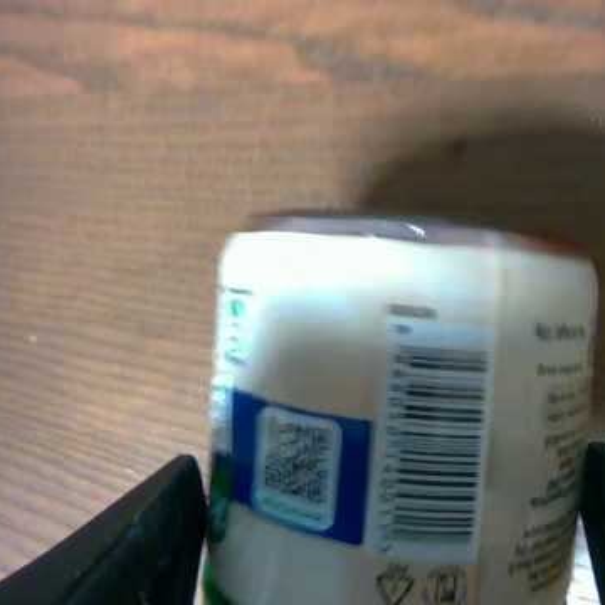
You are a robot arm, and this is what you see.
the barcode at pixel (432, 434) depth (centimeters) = 7.5
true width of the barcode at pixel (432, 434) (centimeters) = 1.5
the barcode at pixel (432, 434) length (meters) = 0.032
